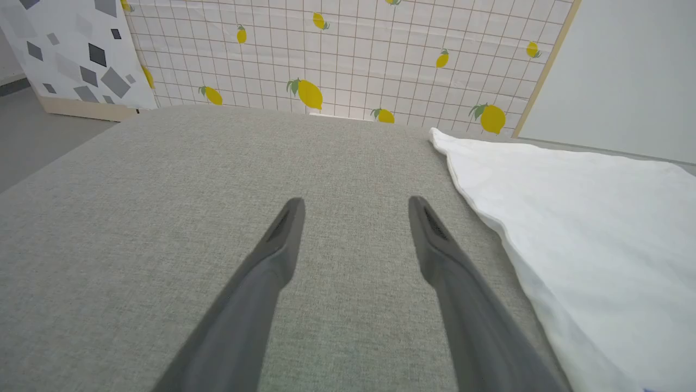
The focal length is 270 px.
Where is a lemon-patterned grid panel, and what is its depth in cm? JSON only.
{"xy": [348, 55], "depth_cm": 78.6}
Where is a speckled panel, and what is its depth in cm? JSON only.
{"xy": [70, 55], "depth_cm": 87.6}
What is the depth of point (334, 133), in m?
0.34
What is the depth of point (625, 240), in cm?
21.4
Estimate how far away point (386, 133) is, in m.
0.34
